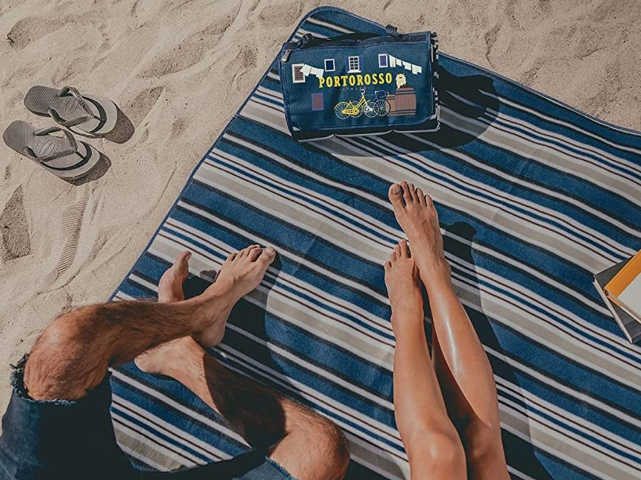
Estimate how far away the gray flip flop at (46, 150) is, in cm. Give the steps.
Edge pixels: (11, 123), (90, 170)
True size ≈ 36.5 cm
Size in the image = √((90 − 11)² + (170 − 123)²) = 92 px
Focal length ≈ 630 px
Distance from the camera = focal length × true size / size in the image = 630 × 36.5 / 92 = 249.9 cm
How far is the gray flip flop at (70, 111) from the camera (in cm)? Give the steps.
Edge pixels: (25, 94), (115, 124)
True size ≈ 37.7 cm
Size in the image = √((115 − 25)² + (124 − 94)²) = 95 px
Distance from the camera = focal length × true size / size in the image = 630 × 37.7 / 95 = 250.0 cm
